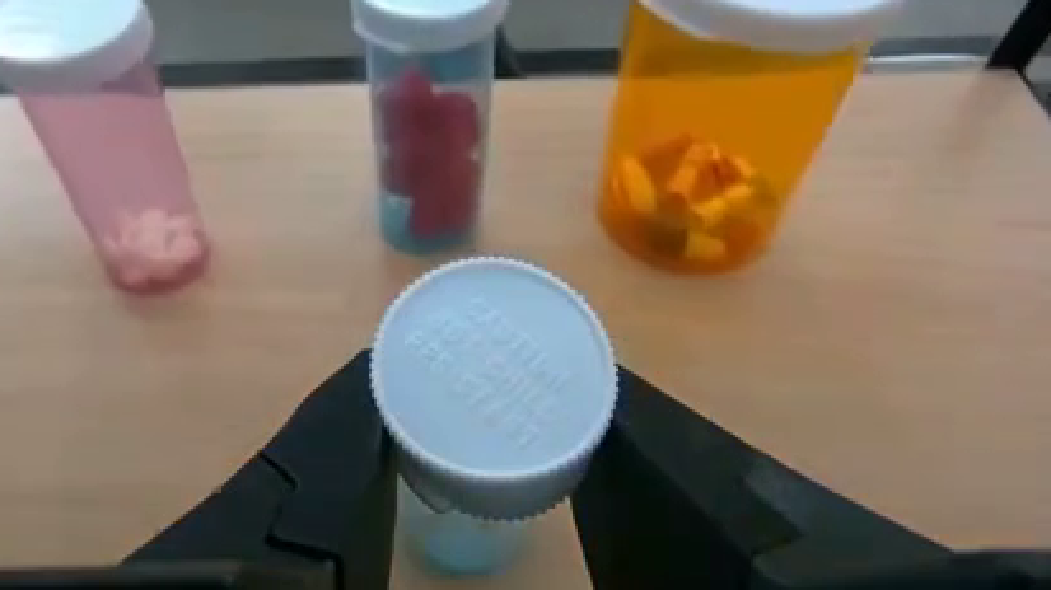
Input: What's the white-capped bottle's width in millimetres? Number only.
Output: 24
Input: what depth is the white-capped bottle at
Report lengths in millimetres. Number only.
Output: 86
